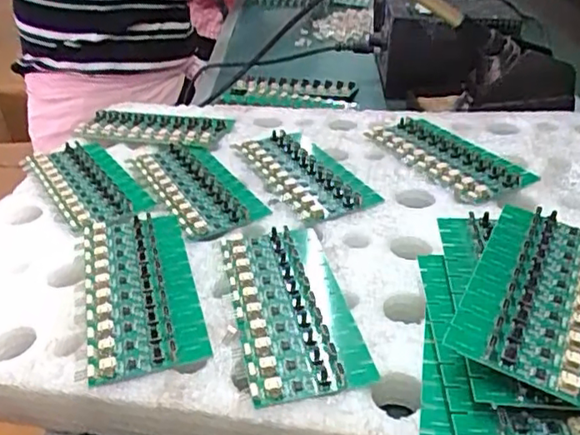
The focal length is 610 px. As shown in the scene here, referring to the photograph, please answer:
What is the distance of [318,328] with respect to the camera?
0.320 m

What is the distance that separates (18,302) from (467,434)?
26.4 cm

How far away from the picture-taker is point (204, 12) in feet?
5.296

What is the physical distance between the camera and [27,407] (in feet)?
1.022

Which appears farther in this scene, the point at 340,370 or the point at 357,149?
the point at 357,149

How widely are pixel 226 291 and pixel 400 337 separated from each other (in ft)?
0.336

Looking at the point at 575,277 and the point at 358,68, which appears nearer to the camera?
the point at 575,277

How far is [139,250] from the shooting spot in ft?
1.263

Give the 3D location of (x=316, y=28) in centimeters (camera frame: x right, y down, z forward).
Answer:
(4.1, -29.5, 94.6)

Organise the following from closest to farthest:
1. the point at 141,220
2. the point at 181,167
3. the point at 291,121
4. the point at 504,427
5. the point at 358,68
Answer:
the point at 504,427 < the point at 141,220 < the point at 181,167 < the point at 291,121 < the point at 358,68

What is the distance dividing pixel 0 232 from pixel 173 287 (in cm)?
15.7

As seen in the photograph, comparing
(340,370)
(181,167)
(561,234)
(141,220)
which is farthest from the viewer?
(181,167)

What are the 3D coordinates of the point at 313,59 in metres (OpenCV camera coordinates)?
(0.030, -0.202, 0.773)

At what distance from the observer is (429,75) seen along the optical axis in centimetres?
76.9

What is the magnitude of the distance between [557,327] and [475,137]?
267 mm

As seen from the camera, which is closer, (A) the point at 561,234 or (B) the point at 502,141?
(A) the point at 561,234

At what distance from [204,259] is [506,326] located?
0.190 m

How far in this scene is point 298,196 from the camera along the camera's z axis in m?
0.434

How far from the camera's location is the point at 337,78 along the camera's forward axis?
73.6cm

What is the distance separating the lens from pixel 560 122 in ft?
1.729

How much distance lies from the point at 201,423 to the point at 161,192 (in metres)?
0.207

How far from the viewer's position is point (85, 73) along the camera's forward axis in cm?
89.4

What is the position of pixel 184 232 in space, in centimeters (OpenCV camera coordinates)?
(-7.1, 1.0, 40.8)
